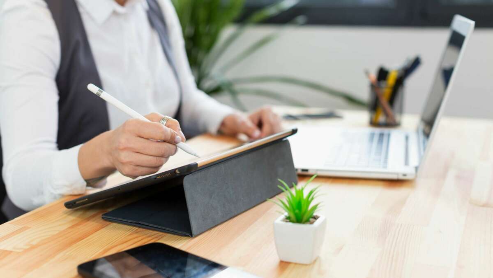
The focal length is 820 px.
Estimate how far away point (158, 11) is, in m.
1.602
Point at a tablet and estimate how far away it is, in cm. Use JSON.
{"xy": [178, 171], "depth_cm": 99.5}
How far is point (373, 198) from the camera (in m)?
1.151
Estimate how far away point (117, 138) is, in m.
1.081
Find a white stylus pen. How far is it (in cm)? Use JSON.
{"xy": [131, 113], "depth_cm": 108.9}
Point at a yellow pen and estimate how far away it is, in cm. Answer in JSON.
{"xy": [386, 93], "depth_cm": 158.7}
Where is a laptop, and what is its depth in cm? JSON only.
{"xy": [382, 141], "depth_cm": 142.1}
